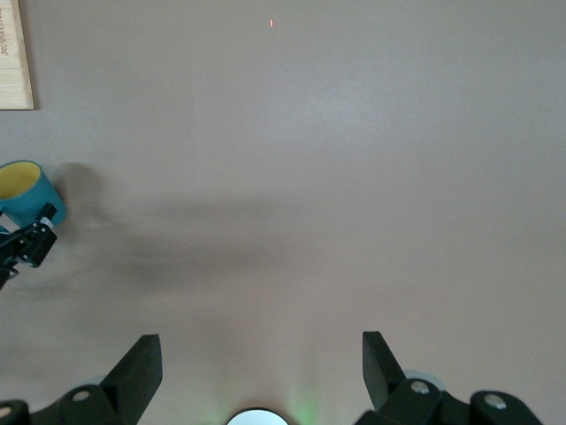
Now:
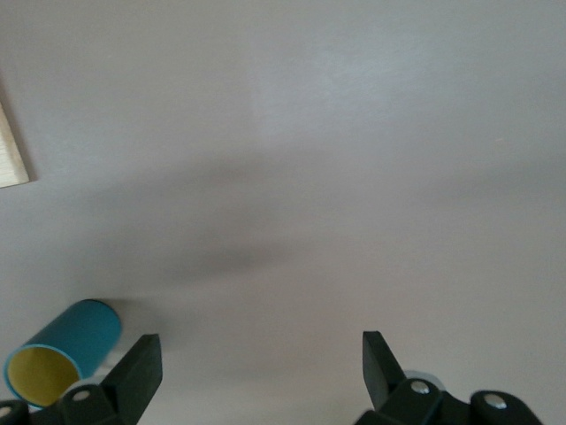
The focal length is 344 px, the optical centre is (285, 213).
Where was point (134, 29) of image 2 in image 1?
[124, 25]
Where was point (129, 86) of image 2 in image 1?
[114, 59]
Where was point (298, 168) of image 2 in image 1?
[215, 133]
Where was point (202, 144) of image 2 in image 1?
[155, 105]
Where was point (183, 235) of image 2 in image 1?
[132, 165]
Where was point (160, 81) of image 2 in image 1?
[135, 60]
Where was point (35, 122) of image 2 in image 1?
[47, 70]
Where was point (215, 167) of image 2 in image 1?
[161, 122]
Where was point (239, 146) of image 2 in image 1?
[179, 111]
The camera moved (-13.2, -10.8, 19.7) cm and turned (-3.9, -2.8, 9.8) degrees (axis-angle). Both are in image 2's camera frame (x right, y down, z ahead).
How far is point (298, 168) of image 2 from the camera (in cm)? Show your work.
Same point in image 1: (215, 133)
Lens distortion: small
With the camera's turn undone = (215, 133) rotated by (3.9, 2.8, -9.8) degrees = (217, 121)
Parallax in x = 217 - 298 = -81 px
Pixels from centre = 217 - 285 = -68 px
Depth = (focal length · move right - pixels from centre · move ahead) / parallax = (344 · (-13.2) - (-68) · 19.7) / (-81) = (-4540.8 - (-1339.6)) / (-81) = -3201.2 / (-81) = 39.5 cm
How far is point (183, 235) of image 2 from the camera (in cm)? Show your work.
Same point in image 1: (132, 165)
Lens distortion: small
With the camera's turn undone = (132, 165) rotated by (3.9, 2.8, -9.8) degrees = (143, 167)
Parallax in y = 167 - 235 = -68 px
Pixels from centre = 167 - 213 = -46 px
Depth = (focal length · move down - pixels from centre · move ahead) / parallax = (344 · (-10.8) - (-46) · 19.7) / (-68) = (-3715.2 - (-906.2)) / (-68) = -2809 / (-68) = 41.3 cm
